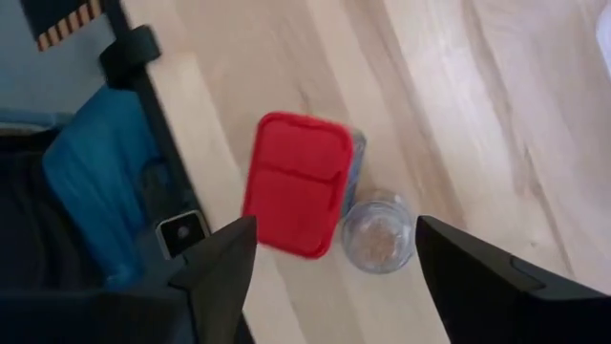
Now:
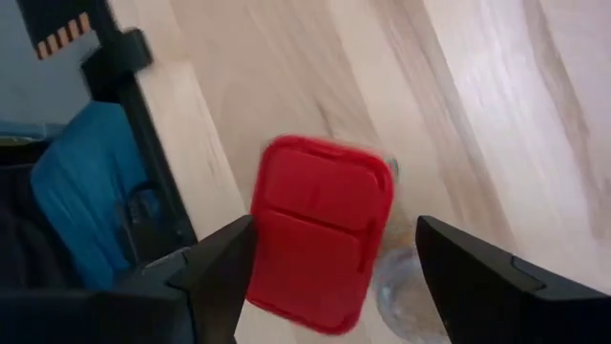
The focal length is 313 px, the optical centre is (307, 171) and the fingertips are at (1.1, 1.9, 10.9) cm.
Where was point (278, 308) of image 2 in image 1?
[267, 240]
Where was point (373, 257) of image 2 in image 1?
[340, 199]
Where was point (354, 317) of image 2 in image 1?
[326, 245]
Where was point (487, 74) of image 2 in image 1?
[435, 65]
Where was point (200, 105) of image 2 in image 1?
[203, 92]
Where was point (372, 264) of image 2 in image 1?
[339, 205]
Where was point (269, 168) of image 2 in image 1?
[262, 136]
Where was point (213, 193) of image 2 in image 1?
[214, 167]
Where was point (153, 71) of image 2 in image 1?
[161, 62]
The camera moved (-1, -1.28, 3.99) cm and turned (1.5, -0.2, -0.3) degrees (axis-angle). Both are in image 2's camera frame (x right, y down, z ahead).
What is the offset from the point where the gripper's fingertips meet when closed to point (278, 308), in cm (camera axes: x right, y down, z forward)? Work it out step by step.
Match in image 1: (267, 240)
Lens distortion: small
With the camera's turn undone = (267, 240) rotated by (-1.5, 0.2, 0.3) degrees = (267, 248)
Disparity in y = 248 - 308 = -60 px
Pixels from centre = 248 - 171 = 77 px
Depth = (focal length · move down - pixels from centre · move ahead) / disparity = (313 · (-1.28) - 77 · 3.99) / (-60) = (-400.64 - 307.23) / (-60) = -707.87 / (-60) = 11.8 cm
Right of the camera = (x - centre x) · depth / focal length = (278 - 307) · 11.8 / 313 = -1.1 cm
Down from the camera = (y - centre y) · depth / focal length = (308 - 171) · 11.8 / 313 = 5.2 cm
Offset = (right, down, depth) - fingertips = (-1.1, 5.2, 11.8) - (1.1, 1.9, 10.9) = (-2.2, 3.3, 0.9) cm
Would the fingertips close on that exact spot? no
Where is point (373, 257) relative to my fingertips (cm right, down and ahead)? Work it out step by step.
Match in image 1: (340, 199)
Lens distortion: small
With the camera's turn undone = (340, 199) rotated by (-1.5, 0.2, 0.3) degrees = (341, 207)
Disparity in y = 207 - 257 = -50 px
Pixels from centre = 207 - 171 = 36 px
Depth = (focal length · move down - pixels from centre · move ahead) / disparity = (313 · (-1.28) - 36 · 3.99) / (-50) = (-400.64 - 143.64) / (-50) = -544.28 / (-50) = 10.9 cm
Right of the camera = (x - centre x) · depth / focal length = (373 - 307) · 10.9 / 313 = 2.3 cm
Down from the camera = (y - centre y) · depth / focal length = (257 - 171) · 10.9 / 313 = 3.0 cm
Offset = (right, down, depth) - fingertips = (2.3, 3.0, 10.9) - (1.1, 1.9, 10.9) = (1.2, 1.1, 0.0) cm
Would the fingertips close on that exact spot? maybe
